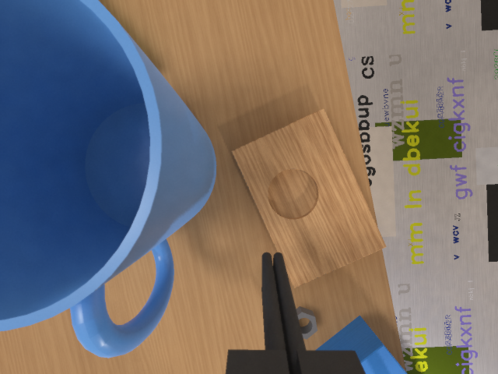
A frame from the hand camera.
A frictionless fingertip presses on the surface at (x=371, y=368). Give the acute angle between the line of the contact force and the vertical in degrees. 0
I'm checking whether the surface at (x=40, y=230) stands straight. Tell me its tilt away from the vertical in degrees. 1
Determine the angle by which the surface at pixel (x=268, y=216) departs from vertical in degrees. 90
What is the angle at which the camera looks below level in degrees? 88
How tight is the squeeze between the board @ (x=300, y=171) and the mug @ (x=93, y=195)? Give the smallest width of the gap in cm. 1
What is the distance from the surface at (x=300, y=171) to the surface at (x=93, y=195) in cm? 14
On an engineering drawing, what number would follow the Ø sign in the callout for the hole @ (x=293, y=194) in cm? 3
